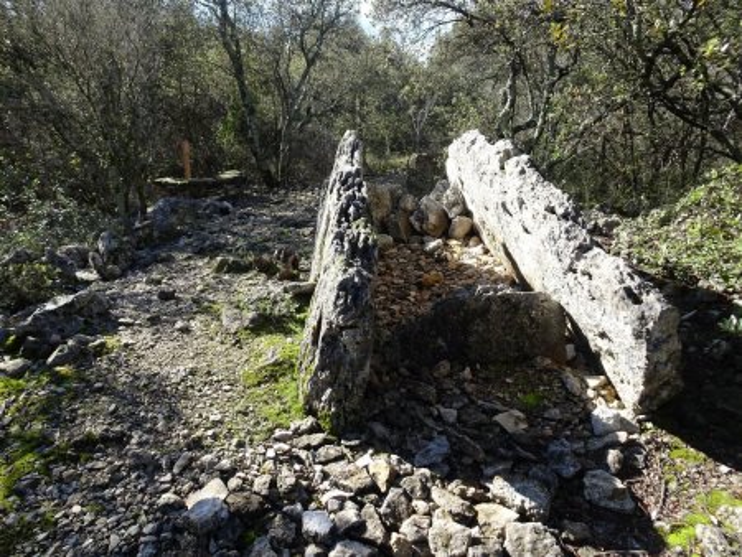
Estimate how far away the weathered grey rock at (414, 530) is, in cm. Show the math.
Edge pixels: (399, 527), (429, 527)
Real size ≈ 15.4 cm
Size in the image = 429 - 399 = 30 px
Focal length ≈ 520 px
Depth = focal length · real size / size in the image = 520 · 15.4 / 30 = 266.9 cm
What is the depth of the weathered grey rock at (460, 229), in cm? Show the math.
Edge pixels: (448, 228), (473, 228)
Real size ≈ 27.9 cm
Size in the image = 473 - 448 = 25 px
Depth = focal length · real size / size in the image = 520 · 27.9 / 25 = 580.3 cm
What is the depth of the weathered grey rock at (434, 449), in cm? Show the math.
Edge pixels: (446, 437), (417, 466)
Real size ≈ 25.2 cm
Size in the image = √((446 - 417)² + (466 - 437)²) = 41 px
Depth = focal length · real size / size in the image = 520 · 25.2 / 41 = 319.6 cm
